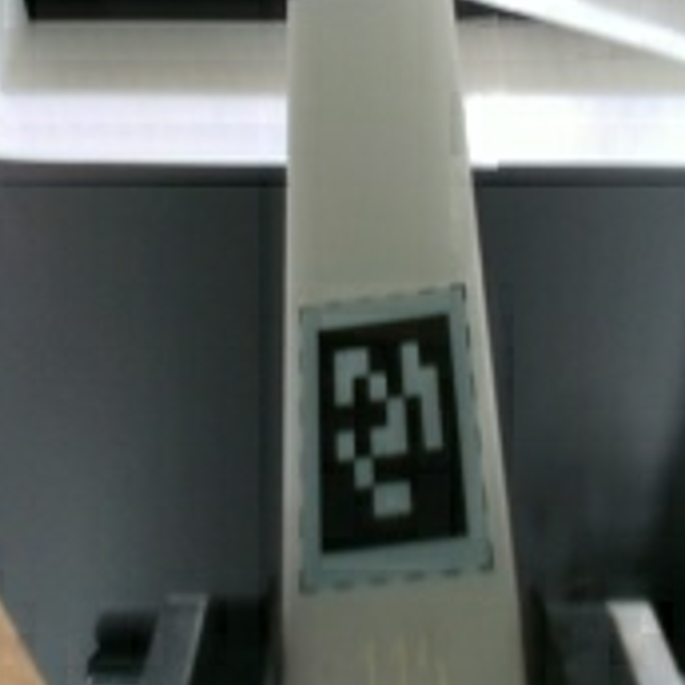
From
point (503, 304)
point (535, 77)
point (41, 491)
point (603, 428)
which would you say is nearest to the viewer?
point (535, 77)

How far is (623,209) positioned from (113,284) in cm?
26.5

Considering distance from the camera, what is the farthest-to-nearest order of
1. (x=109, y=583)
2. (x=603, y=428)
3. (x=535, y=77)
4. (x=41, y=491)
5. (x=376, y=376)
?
(x=109, y=583), (x=41, y=491), (x=603, y=428), (x=535, y=77), (x=376, y=376)

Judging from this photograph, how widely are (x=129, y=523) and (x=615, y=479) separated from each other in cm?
32.8

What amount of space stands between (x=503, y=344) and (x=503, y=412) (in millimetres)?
35

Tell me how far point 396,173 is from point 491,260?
242mm

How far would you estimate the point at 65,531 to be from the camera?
45.7 centimetres

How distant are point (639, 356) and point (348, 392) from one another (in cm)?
31.5

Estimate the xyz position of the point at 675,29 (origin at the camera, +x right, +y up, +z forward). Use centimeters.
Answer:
(12.5, 6.6, 23.3)

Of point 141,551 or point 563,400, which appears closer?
point 563,400

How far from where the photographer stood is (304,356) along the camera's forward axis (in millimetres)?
82

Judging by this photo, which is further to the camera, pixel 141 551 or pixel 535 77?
pixel 141 551

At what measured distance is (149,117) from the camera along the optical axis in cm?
25.6

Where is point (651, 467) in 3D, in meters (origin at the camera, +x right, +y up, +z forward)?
(0.193, -0.044, 0.391)

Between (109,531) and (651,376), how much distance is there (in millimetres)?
361

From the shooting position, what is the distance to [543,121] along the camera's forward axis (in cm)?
24.8

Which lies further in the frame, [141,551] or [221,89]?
[141,551]

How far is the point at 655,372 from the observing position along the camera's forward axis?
13.91 inches

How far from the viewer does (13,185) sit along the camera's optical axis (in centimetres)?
31.7

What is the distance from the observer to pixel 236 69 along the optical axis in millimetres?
256

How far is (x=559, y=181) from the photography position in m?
0.30

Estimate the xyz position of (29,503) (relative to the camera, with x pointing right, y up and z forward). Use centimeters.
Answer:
(-21.4, -6.2, 44.3)

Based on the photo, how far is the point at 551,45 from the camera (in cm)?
24.8
